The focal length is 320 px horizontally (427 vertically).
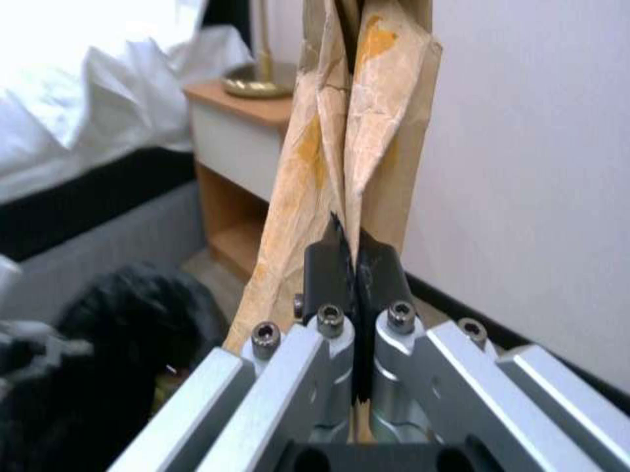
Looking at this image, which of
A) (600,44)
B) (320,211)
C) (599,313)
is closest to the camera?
(320,211)

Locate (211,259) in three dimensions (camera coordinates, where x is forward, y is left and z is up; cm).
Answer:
(111.0, 36.3, -6.4)

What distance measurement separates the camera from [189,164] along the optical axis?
3.377ft

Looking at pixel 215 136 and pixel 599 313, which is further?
pixel 215 136

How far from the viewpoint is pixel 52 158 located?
2.304 feet

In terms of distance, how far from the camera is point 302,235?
134mm

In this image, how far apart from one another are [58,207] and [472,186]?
3.331 feet

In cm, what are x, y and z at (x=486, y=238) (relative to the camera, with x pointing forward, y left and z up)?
(79.9, -42.4, -0.8)

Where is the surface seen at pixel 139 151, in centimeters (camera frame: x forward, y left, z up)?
(89.5, 49.6, 17.4)

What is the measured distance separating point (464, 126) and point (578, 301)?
0.380 meters

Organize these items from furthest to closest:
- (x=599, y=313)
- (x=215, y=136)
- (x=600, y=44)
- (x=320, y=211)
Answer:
(x=215, y=136)
(x=599, y=313)
(x=600, y=44)
(x=320, y=211)

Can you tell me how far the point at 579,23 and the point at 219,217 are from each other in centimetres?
95.3

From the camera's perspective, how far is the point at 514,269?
2.536 ft

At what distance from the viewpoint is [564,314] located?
28.53 inches

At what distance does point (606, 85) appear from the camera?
584 millimetres

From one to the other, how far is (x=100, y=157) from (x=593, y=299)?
3.766 feet

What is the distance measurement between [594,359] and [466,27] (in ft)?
2.040

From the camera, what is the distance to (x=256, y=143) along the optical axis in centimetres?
75.6

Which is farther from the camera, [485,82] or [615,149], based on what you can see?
[485,82]

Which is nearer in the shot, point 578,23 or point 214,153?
point 578,23

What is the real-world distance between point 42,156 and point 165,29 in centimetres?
41.9

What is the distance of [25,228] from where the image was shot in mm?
739

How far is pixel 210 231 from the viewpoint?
3.397 ft
